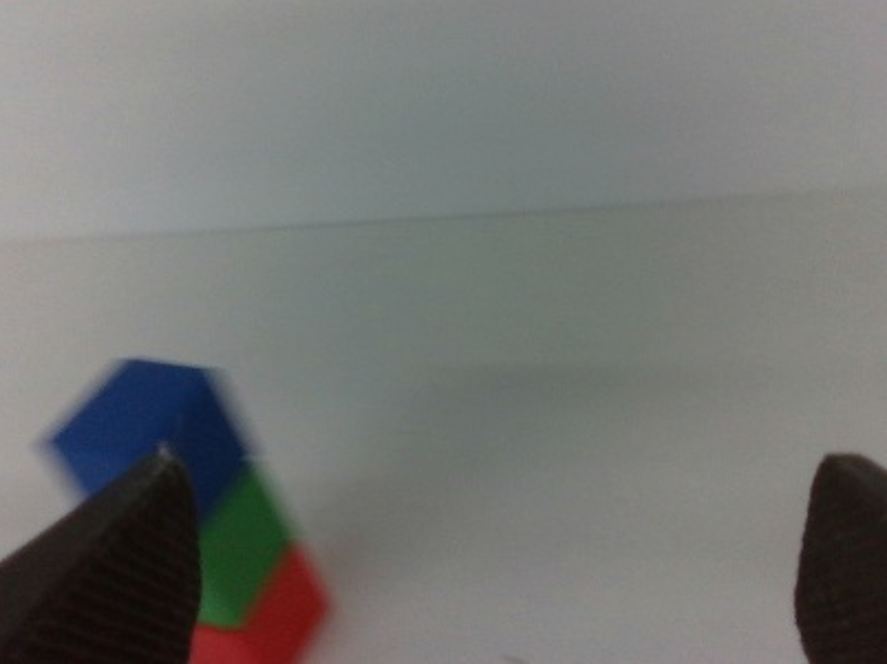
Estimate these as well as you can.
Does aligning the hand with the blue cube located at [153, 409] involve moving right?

nope

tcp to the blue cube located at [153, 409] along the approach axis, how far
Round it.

9 inches

